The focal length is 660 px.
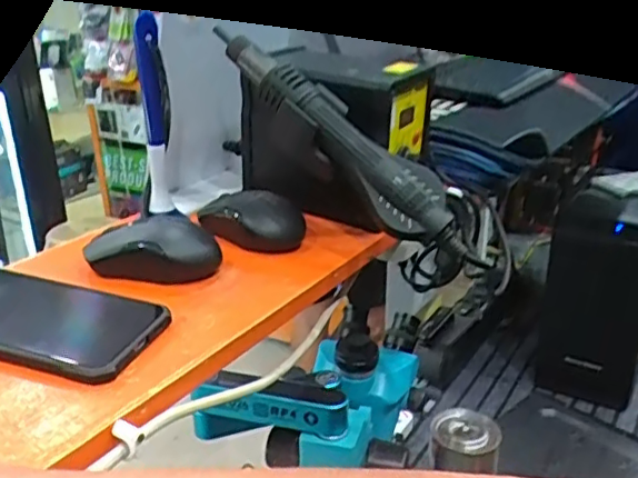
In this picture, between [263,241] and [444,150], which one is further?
[444,150]

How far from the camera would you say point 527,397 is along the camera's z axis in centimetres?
120.5

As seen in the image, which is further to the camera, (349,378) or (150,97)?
(349,378)

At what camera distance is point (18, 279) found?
472mm

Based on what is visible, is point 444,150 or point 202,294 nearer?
point 202,294

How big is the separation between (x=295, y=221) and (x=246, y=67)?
0.14 meters

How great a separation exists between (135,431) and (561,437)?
947mm

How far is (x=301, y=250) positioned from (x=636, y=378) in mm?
934

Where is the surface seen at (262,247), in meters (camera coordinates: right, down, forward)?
(-0.047, 0.007, 0.554)

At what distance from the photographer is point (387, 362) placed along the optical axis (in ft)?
2.63

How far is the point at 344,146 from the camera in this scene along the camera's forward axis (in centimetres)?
54.2

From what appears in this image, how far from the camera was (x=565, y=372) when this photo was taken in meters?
1.19

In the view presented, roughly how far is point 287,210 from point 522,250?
1.20 m

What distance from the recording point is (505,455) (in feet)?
3.55

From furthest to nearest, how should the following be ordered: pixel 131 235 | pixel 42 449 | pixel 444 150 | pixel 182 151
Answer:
1. pixel 444 150
2. pixel 182 151
3. pixel 131 235
4. pixel 42 449

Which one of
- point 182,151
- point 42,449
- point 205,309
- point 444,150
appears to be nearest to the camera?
point 42,449

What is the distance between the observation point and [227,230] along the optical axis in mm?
565

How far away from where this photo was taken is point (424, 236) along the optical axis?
1.683 ft

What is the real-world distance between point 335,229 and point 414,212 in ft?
0.36

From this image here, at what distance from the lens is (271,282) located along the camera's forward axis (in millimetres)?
508

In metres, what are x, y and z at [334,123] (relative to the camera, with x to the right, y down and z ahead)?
(0.012, -0.096, 0.548)

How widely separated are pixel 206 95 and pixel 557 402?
85.0 centimetres

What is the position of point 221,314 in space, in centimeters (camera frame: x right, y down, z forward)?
(-6.8, 5.3, 46.2)
